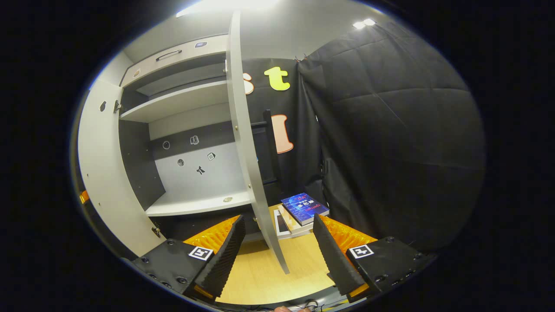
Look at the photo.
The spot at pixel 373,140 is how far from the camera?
Around 61 cm.

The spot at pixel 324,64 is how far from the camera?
Around 70 cm.

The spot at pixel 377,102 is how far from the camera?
Around 50 cm.

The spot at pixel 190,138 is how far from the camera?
Around 59 cm.

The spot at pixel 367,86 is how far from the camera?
Around 50 cm.

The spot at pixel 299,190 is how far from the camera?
Around 110 cm.

